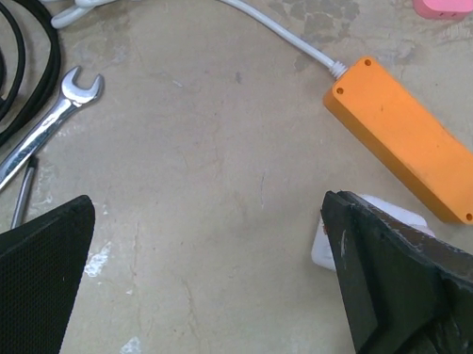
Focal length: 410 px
- Along the direction of approach, how far does the orange plastic power strip at (427, 158) lie ahead of the tips?
- 12.0 centimetres
- By how much, and which way, is the orange plastic power strip at (427, 158) off to the side of the gripper?
- 16.2 centimetres to the right
